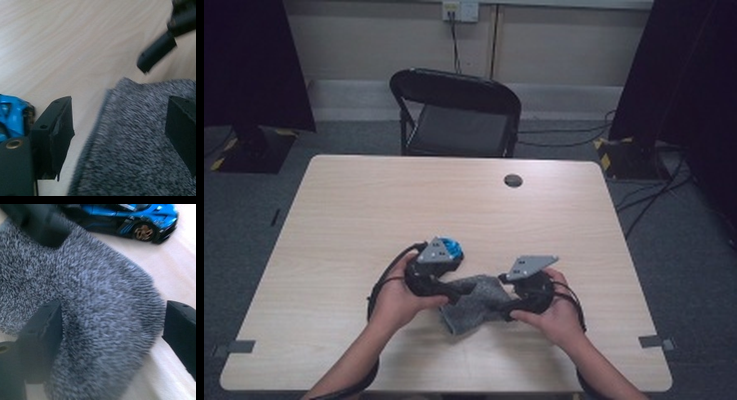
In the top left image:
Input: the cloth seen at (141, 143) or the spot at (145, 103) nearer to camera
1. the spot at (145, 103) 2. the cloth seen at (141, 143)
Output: 2. the cloth seen at (141, 143)
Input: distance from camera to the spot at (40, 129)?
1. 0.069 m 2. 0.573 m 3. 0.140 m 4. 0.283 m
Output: 1. 0.069 m
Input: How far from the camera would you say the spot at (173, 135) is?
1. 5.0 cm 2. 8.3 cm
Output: 2. 8.3 cm
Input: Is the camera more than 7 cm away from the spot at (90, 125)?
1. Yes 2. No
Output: 1. Yes
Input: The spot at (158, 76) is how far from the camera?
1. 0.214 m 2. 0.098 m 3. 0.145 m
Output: 1. 0.214 m
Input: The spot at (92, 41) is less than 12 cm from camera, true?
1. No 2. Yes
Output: 1. No
